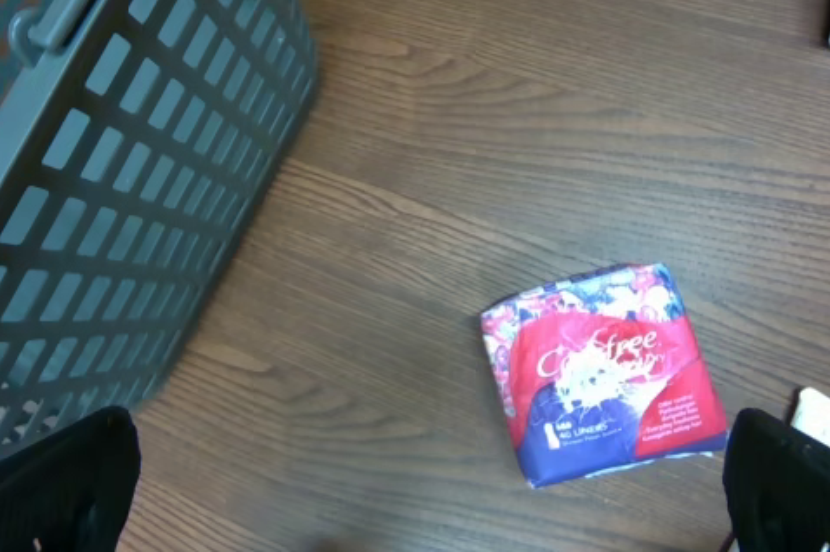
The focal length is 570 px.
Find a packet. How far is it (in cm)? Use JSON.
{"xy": [612, 403], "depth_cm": 34.9}
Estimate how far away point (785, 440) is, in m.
0.08
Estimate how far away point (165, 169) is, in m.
0.31
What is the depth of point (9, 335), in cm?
25.7
